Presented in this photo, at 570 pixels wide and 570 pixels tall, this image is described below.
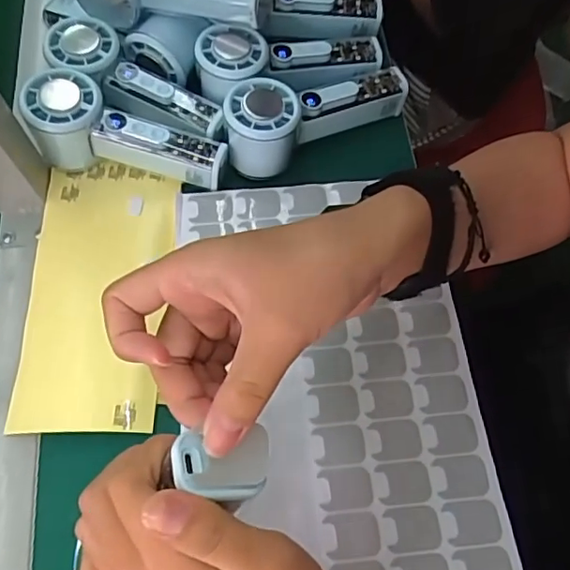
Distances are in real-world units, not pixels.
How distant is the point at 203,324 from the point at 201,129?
231 millimetres

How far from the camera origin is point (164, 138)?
0.411 metres

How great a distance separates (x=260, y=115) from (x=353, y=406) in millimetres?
221

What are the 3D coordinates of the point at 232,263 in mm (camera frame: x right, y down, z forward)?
(-21, -9, 221)

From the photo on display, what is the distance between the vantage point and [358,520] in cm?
33.4

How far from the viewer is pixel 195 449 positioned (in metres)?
0.227

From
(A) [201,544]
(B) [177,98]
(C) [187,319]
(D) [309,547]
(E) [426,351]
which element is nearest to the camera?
(A) [201,544]

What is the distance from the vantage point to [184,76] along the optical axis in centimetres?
45.5

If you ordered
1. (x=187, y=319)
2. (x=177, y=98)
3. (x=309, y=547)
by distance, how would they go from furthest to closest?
(x=177, y=98), (x=309, y=547), (x=187, y=319)

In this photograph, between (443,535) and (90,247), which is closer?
(443,535)

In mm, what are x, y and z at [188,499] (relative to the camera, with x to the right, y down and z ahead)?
(-37, 82, 210)

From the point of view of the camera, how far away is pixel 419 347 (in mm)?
383

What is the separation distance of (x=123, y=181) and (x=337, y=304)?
0.284m

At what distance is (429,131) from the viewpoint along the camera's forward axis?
74.4 cm

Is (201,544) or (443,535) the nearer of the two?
(201,544)

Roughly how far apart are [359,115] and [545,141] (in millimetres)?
154

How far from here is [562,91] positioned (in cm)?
140.5

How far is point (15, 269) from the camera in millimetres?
416

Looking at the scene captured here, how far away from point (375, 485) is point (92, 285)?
9.63 inches

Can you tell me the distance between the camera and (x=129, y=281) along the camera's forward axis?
23.1 centimetres

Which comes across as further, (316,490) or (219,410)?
(316,490)

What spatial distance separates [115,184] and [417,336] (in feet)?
0.870

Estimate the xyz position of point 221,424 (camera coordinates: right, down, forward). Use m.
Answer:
(-0.025, 0.055, 0.217)
